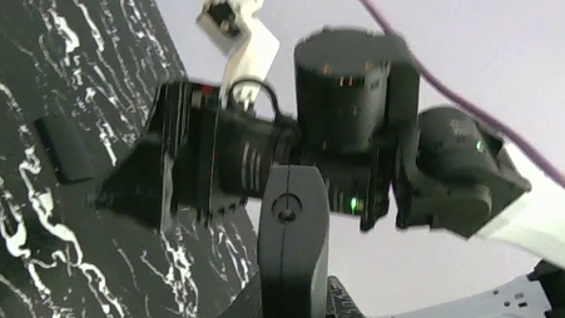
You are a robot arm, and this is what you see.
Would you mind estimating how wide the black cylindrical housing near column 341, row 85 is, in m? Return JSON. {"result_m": 0.050}
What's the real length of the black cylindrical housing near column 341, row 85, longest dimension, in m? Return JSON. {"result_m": 0.071}
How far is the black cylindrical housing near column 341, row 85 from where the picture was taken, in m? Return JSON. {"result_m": 0.256}
